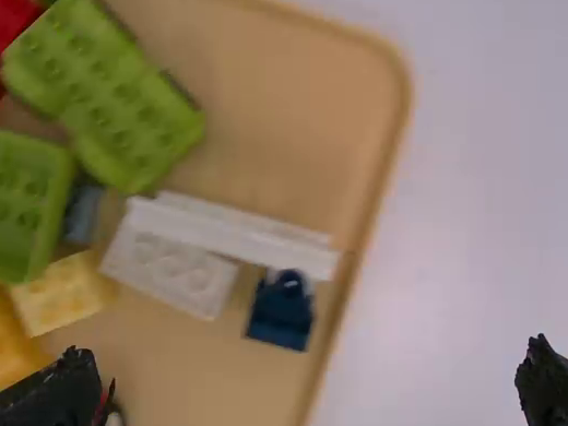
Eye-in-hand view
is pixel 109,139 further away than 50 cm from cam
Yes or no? no
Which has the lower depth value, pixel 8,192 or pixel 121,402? pixel 8,192
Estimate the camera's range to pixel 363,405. 24.1 cm
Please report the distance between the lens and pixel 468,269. 23.6 cm
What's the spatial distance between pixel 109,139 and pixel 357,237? 13.5 cm
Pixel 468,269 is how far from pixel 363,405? 9.8 cm
